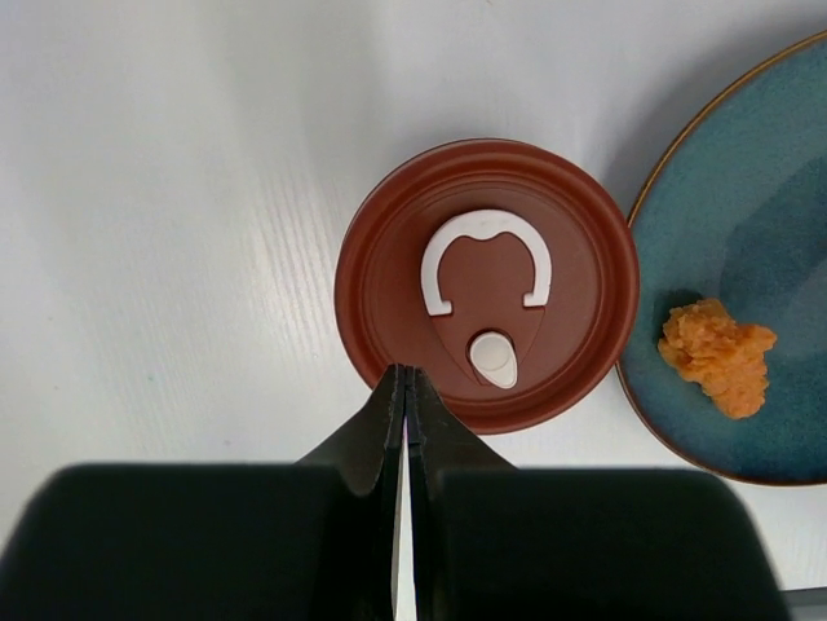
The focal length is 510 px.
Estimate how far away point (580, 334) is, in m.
0.194
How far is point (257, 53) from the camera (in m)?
0.218
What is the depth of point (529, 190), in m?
0.174
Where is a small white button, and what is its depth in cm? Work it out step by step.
Location: (492, 355)
Edge pixels: (481, 375), (511, 345)
Span in the image = √((511 − 481)² + (375 − 345)²) = 42 px
Physical span ≈ 1.6 cm
Depth = focal length × physical span ÷ span in the image = 510 × 1.6 ÷ 42 = 19.4 cm
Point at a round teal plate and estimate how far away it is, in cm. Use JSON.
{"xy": [730, 210], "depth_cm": 23.1}
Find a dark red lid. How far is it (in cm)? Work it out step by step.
Location: (533, 210)
Edge pixels: (351, 222), (625, 341)
Span in the image = √((625 − 351)² + (341 − 222)²) = 299 px
Physical span ≈ 11.3 cm
Depth = focal length × physical span ÷ span in the image = 510 × 11.3 ÷ 299 = 19.3 cm
